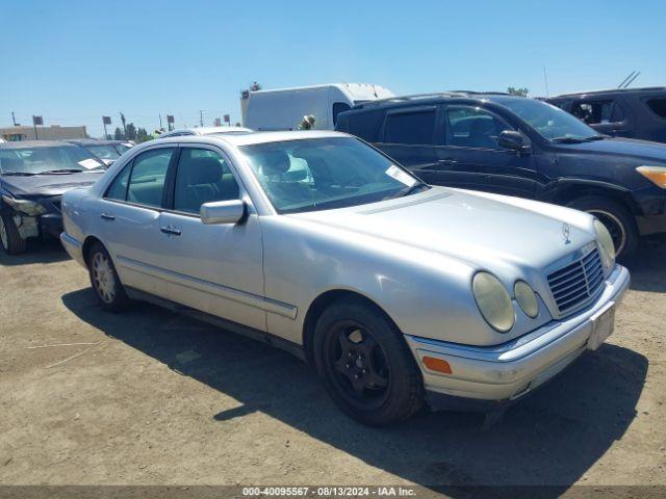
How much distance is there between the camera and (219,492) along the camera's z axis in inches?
104

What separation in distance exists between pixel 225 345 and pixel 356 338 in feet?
5.43

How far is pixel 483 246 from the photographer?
290 centimetres

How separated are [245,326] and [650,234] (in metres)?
3.98

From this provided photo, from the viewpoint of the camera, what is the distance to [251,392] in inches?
141

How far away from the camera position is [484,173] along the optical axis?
6.08m

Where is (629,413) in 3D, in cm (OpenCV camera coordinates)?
(159, 88, 308)

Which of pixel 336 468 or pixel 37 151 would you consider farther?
pixel 37 151

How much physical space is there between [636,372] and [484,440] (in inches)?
49.6

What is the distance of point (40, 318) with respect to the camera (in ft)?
17.3

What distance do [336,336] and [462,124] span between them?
4050 millimetres

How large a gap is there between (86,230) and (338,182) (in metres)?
2.54

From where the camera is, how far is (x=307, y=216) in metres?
3.37

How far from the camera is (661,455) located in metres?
2.72

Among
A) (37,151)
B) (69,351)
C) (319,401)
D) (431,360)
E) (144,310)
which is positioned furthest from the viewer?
(37,151)

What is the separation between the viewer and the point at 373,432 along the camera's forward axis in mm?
3023

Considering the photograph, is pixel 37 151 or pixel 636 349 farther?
pixel 37 151

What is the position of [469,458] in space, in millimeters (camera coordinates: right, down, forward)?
(664, 1017, 2781)

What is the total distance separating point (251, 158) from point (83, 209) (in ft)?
7.16

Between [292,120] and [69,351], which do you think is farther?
[292,120]

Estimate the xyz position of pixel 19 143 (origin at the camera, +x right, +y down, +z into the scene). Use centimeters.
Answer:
(-491, -165, 897)

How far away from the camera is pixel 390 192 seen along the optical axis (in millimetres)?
3914

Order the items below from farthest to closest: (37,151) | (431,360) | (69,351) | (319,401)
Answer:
(37,151) → (69,351) → (319,401) → (431,360)
